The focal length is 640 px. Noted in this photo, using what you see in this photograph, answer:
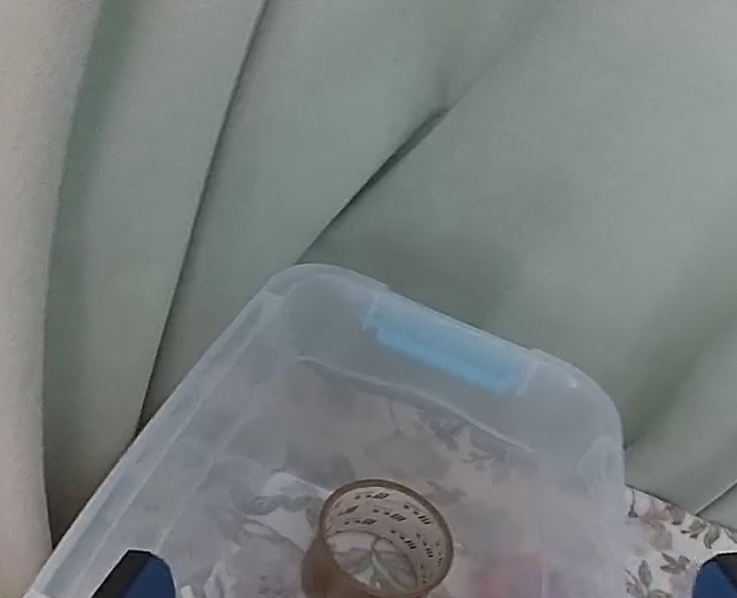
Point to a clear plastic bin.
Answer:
(567,413)

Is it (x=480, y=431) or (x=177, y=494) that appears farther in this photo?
(x=480, y=431)

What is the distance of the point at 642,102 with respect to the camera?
314 millimetres

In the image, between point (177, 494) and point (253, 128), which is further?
point (253, 128)

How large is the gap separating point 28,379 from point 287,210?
7.47 inches

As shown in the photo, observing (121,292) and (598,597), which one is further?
(121,292)

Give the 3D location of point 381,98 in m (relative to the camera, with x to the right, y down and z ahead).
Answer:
(0.006, -0.117, 0.355)

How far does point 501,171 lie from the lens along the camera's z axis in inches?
14.23

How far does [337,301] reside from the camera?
1.209ft

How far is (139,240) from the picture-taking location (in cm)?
32.9

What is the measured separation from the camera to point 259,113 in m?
0.34

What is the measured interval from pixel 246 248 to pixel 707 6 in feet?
1.00

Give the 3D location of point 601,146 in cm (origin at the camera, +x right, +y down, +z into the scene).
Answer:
(13.0, -8.9, 33.6)

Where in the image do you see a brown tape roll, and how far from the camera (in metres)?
(384, 557), 0.410 metres

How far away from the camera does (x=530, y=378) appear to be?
362mm

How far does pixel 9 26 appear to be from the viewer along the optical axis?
0.17 meters

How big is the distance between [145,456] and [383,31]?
9.72 inches

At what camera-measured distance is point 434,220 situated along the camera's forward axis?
15.54 inches

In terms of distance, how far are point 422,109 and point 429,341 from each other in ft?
0.46
